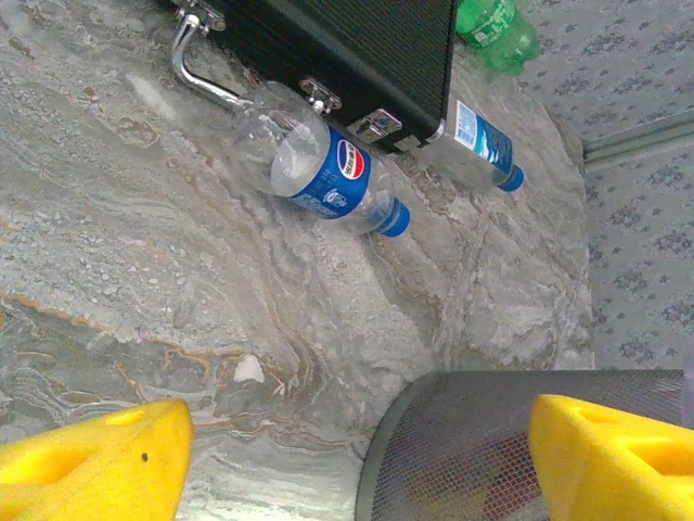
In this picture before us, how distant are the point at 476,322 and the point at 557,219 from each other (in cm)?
27.3

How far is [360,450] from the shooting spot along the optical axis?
12.88 inches

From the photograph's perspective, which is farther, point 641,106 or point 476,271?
point 641,106

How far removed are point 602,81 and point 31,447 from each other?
0.756 m

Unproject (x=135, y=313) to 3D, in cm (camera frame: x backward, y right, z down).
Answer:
(-23.5, -12.1, 2.9)

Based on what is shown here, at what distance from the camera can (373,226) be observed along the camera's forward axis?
1.028ft

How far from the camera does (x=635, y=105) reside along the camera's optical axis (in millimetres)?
670

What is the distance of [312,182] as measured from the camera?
10.43 inches

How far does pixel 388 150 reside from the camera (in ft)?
1.201

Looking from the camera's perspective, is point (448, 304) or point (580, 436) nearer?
point (580, 436)

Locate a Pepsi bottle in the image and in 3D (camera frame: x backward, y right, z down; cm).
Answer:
(320, 168), at (-26.1, -2.0, -5.7)

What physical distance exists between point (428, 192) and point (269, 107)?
0.222m

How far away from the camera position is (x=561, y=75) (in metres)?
0.614

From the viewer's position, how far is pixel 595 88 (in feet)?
2.087

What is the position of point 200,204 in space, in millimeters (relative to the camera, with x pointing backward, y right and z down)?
(-268, -96, -36)

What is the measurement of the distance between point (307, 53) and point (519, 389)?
10.68 inches

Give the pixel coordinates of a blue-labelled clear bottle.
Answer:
[477,147]

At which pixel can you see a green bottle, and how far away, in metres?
(493,27), 0.465 metres

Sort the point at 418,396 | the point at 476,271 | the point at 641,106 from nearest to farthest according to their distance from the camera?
the point at 418,396 < the point at 476,271 < the point at 641,106

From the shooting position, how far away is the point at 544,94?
649 millimetres
